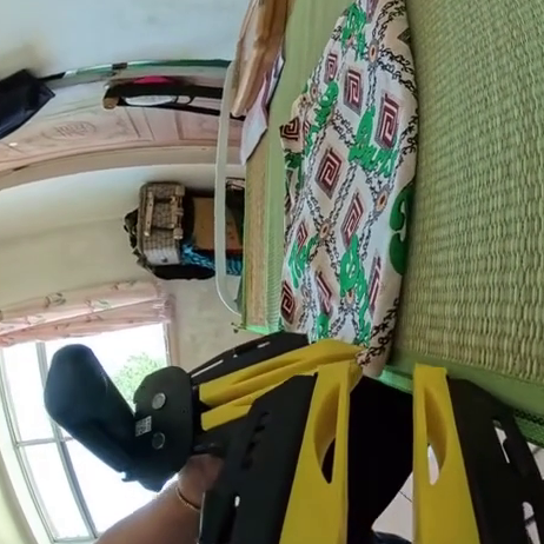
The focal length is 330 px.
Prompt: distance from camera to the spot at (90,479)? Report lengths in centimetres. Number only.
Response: 323

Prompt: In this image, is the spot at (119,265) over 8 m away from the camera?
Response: no

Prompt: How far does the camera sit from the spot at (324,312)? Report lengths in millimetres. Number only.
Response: 449

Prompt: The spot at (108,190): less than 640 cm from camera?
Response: yes

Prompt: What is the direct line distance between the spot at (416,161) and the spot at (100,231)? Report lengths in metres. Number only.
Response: 3.57

